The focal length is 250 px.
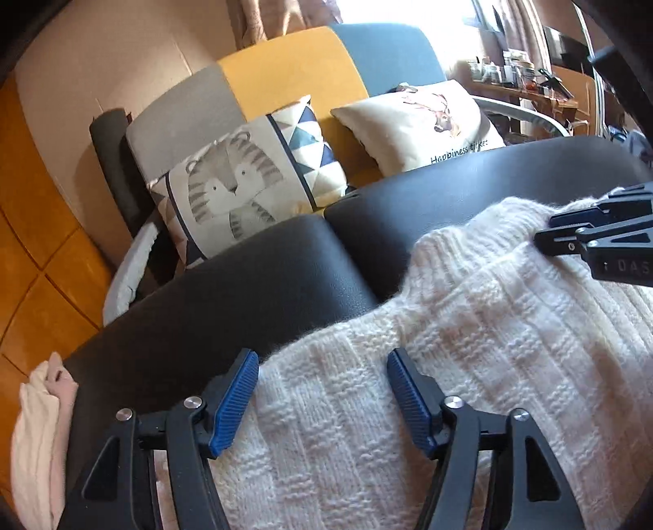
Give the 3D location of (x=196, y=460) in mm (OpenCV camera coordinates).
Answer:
(-32, 46, 48)

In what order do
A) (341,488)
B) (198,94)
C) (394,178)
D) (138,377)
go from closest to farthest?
(341,488) < (138,377) < (394,178) < (198,94)

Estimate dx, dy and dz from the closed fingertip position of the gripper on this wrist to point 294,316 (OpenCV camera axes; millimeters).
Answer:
(-18, -13, 46)

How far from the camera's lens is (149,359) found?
19.5 centimetres

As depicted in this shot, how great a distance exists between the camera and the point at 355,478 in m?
0.082

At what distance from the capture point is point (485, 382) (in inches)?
3.54

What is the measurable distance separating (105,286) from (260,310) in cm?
112.0

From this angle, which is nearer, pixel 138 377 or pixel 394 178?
pixel 138 377

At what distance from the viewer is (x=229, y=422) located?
0.079 m

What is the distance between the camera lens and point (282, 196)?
58.2cm

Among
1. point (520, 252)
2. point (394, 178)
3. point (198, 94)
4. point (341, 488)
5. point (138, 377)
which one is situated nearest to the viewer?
point (341, 488)

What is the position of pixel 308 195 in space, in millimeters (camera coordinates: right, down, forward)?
(-32, -223, 598)

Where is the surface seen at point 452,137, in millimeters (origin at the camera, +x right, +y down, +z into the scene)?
(365, -412, 544)

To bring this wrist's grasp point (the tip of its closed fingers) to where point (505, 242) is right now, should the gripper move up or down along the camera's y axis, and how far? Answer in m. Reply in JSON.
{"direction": "up", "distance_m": 0.062}

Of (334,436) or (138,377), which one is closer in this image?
(334,436)

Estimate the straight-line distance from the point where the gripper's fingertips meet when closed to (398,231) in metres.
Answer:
0.124

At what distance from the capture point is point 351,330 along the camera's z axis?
5.14 inches

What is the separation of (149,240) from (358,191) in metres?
0.571

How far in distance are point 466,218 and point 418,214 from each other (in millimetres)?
44

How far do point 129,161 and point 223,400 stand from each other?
35.28 inches

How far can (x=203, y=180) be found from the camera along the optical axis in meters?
0.546

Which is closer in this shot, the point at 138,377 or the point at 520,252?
the point at 520,252

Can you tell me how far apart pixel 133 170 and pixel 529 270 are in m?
0.956

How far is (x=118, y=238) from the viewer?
32.78 inches

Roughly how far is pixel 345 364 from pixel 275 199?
0.540 m

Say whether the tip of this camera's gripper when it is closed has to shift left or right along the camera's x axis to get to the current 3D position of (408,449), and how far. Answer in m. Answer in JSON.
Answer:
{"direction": "right", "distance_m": 0.036}

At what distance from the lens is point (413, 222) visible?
0.202m
